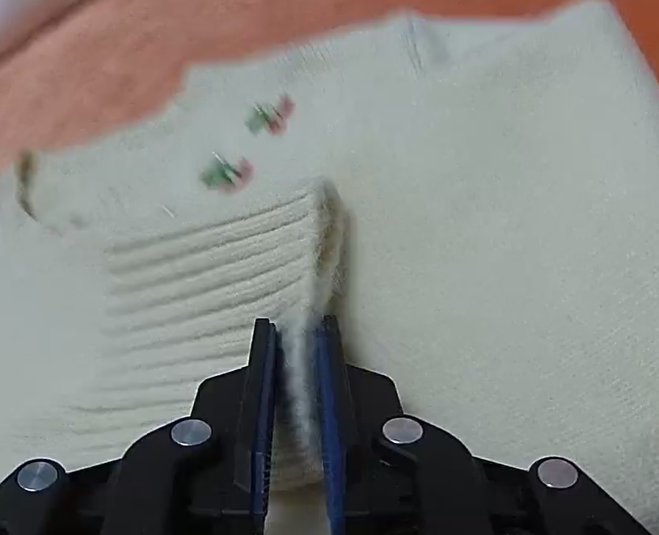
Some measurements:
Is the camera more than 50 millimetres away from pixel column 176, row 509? yes
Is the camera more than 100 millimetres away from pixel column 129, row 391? yes
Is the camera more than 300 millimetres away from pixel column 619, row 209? no
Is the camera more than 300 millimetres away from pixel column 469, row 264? no
